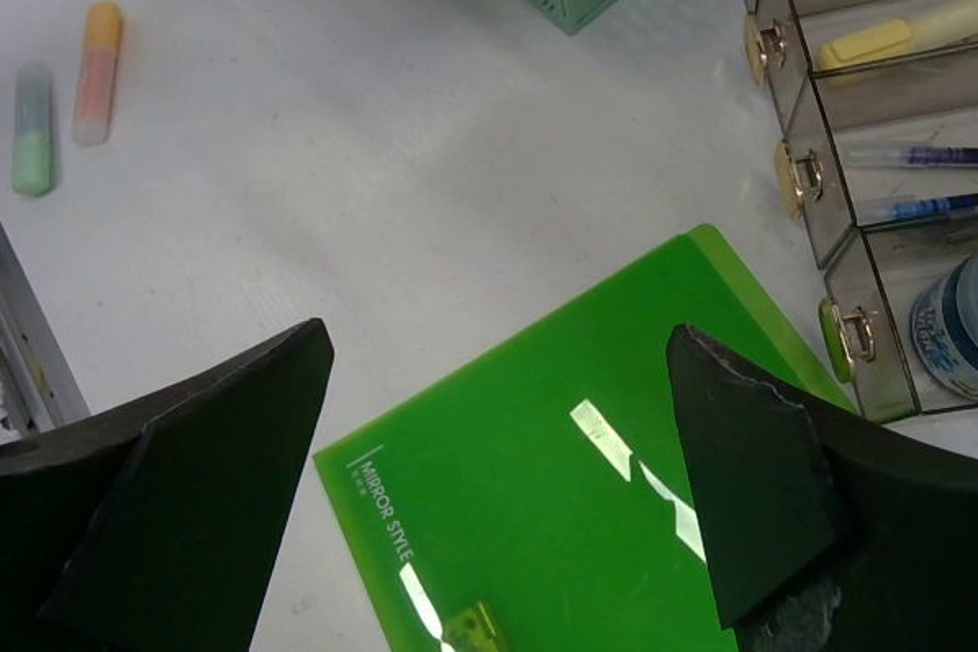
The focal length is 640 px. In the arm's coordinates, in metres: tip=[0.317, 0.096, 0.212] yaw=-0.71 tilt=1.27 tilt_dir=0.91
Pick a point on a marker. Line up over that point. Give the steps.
Marker: pixel (887, 156)
Where the gripper would land: (577, 439)
Error right in the image ≈ 0.169 m
Error up in the image ≈ 0.140 m
Image right, in the arm's axes = (cos(yaw), sin(yaw)) = (cos(-0.71), sin(-0.71)) = (0.758, -0.652)
Image up, in the arm's axes = (-sin(yaw), cos(yaw)) = (0.652, 0.758)
Move = error right × image right + error up × image up = 0.169 × (0.758, -0.652) + 0.140 × (0.652, 0.758) = (0.219, -0.004) m
Target = tip + move = (0.317, 0.096) + (0.219, -0.004) = (0.536, 0.092) m
Length of the move = √(0.219² + (-0.004)²) = 0.219 m
Lined up already (within 0.02 m)? 0.219 ≥ 0.02, so no
